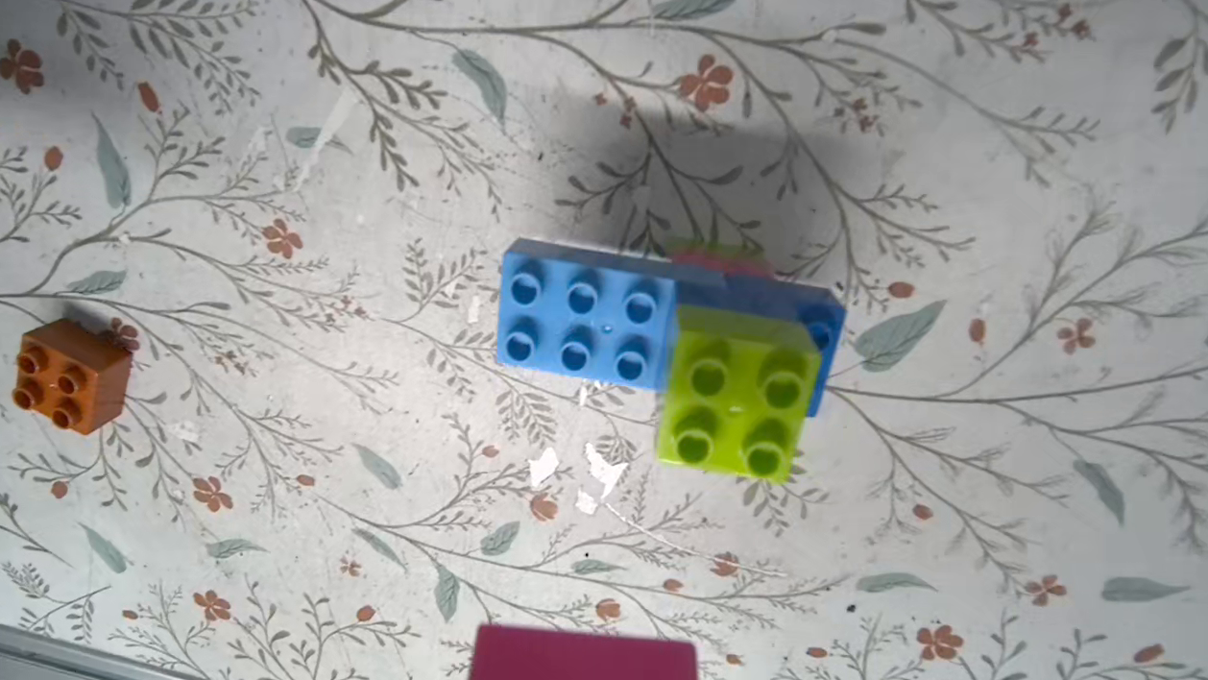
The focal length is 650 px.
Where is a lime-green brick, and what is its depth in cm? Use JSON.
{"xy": [743, 367], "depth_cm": 14.3}
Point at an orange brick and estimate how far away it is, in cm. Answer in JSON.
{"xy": [71, 367], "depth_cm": 25.5}
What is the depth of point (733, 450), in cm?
14.8
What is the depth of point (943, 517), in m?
0.259
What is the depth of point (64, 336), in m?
0.261
